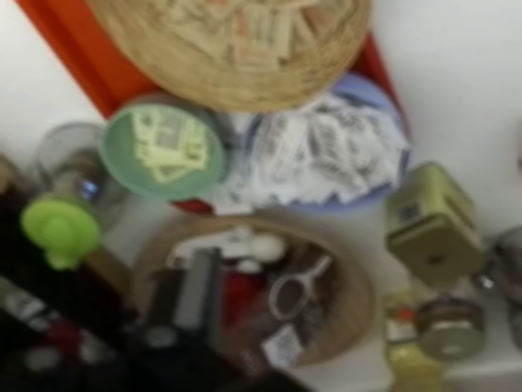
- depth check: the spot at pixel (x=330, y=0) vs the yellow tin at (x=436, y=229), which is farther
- The yellow tin at (x=436, y=229) lies farther out.
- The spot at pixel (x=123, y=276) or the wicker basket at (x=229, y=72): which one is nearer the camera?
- The wicker basket at (x=229, y=72) is in front.
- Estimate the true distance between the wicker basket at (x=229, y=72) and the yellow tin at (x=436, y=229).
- I'd say 9.6 in.
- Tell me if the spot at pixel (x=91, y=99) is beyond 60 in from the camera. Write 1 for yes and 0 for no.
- 0
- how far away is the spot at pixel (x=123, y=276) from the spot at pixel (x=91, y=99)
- Around 10.3 in.
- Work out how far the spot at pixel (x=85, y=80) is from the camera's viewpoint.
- It's roughly 25.7 in from the lens.
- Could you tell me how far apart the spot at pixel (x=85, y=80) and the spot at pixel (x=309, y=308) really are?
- Approximately 13.9 in.
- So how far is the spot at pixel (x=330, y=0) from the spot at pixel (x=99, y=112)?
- 11.3 in or so.
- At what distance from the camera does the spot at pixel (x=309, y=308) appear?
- 29.9 in or so.
